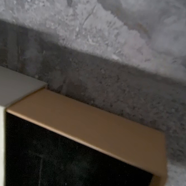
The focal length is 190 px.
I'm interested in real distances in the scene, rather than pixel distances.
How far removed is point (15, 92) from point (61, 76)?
0.03m

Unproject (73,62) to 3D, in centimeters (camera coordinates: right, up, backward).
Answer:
(-1.1, 1.5, -10.2)

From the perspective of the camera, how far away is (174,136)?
9.5 centimetres

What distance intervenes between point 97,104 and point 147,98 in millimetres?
27

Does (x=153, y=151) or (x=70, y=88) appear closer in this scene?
(x=153, y=151)

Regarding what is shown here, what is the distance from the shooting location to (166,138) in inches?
3.79

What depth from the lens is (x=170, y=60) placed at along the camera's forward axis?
8.5 centimetres

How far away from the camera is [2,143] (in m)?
0.09

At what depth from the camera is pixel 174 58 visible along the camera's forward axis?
0.278 feet

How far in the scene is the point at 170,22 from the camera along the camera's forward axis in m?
0.08

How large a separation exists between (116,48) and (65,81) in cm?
3.4

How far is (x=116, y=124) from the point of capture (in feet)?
0.29

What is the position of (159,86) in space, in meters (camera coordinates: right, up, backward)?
(0.032, 0.003, -0.090)

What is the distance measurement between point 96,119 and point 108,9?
0.05 m

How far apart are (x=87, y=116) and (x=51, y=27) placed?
4.8cm

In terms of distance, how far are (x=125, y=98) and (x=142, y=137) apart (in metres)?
0.02

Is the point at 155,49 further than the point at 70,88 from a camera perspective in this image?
No

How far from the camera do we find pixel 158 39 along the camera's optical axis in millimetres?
85

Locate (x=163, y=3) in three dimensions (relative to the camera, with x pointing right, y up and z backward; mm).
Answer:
(30, 35, -80)

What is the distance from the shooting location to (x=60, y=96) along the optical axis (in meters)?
0.10
